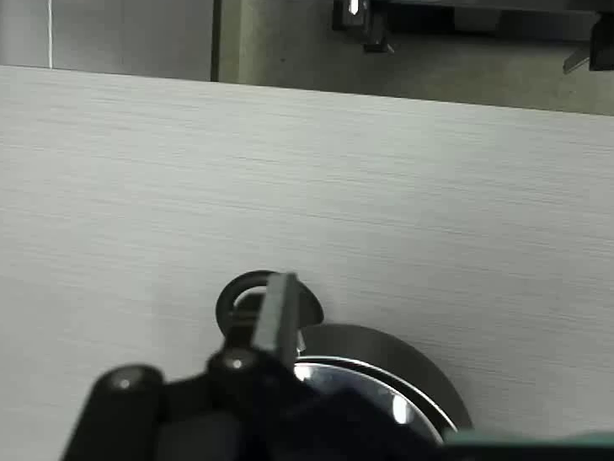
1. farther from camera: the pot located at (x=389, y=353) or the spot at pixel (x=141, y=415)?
The pot located at (x=389, y=353) is farther.
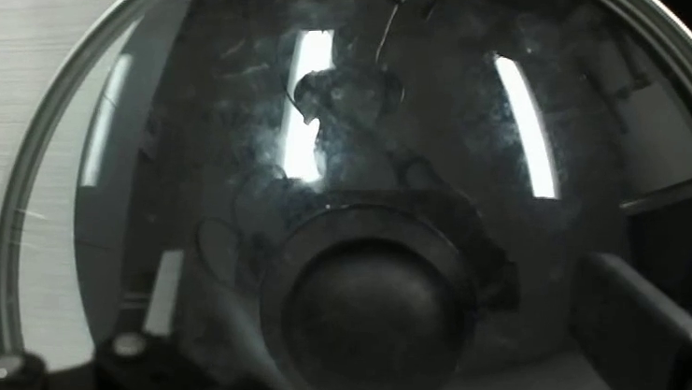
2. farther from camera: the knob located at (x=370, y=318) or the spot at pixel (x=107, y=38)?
The spot at pixel (x=107, y=38) is farther.
